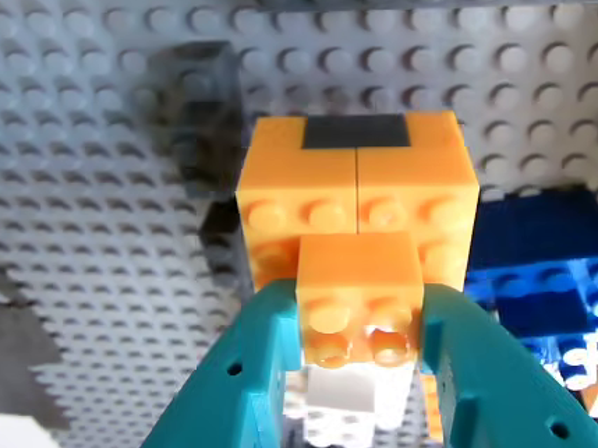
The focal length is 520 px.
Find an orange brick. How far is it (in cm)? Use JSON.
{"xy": [360, 286], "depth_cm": 6.9}
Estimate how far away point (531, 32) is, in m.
0.090
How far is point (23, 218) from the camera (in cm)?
13.2
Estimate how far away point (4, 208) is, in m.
0.130
